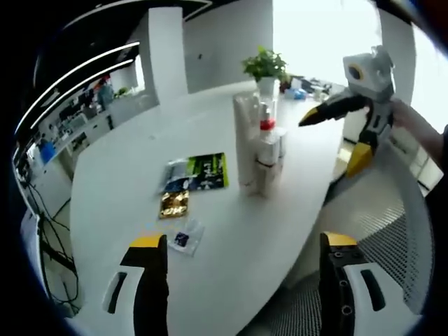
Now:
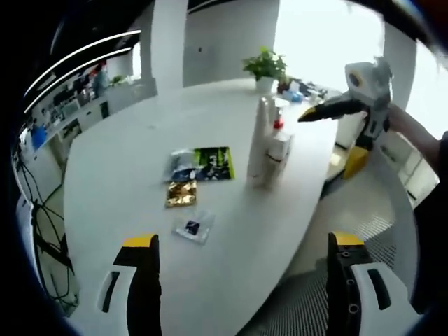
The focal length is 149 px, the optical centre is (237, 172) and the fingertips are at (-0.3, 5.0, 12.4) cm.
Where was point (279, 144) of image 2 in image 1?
[268, 147]
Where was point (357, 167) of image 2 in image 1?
[360, 165]
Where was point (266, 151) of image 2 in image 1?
[255, 156]
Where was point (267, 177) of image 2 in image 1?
[260, 184]
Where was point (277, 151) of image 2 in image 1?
[267, 155]
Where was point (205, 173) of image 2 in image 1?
[198, 182]
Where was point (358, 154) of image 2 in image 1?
[361, 151]
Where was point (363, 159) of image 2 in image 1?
[367, 156]
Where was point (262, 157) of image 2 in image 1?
[251, 163]
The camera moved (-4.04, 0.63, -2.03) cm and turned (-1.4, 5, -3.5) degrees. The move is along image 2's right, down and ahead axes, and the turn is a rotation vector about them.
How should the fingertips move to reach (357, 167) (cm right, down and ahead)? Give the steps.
In image 1: (360, 165)
Lens distortion: too large to triangulate
Depth by eye ≈ 14.6 cm
Right of the camera ≈ 15.4 cm
Down from the camera ≈ -0.6 cm
Offset = (right, down, depth) - fingertips = (15.4, -0.6, 14.6) - (-0.3, 5.0, 12.4) = (15.7, -5.6, 2.2) cm
If I closed now, would that point be between the fingertips? no
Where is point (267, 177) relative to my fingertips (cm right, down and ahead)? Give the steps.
In image 1: (260, 184)
Lens distortion: small
Corrected for the turn = (260, 184) rotated by (1.4, -5, 3.5) degrees = (246, 181)
Disparity in x = 246 - 267 = -21 px
Pixels from centre = 246 - 237 = 9 px
Depth = (focal length · move right - pixels from centre · move ahead) / disparity = (149 · (-4.04) - 9 · (-2.03)) / (-21) = (-601.96 - (-18.27)) / (-21) = -583.69 / (-21) = 27.8 cm
Right of the camera = (x - centre x) · depth / focal length = (267 - 237) · 27.8 / 149 = 5.6 cm
Down from the camera = (y - centre y) · depth / focal length = (177 - 172) · 27.8 / 149 = 0.9 cm
Offset = (right, down, depth) - fingertips = (5.6, 0.9, 27.8) - (-0.3, 5.0, 12.4) = (5.9, -4.1, 15.4) cm
If I closed now, would that point be between the fingertips? no
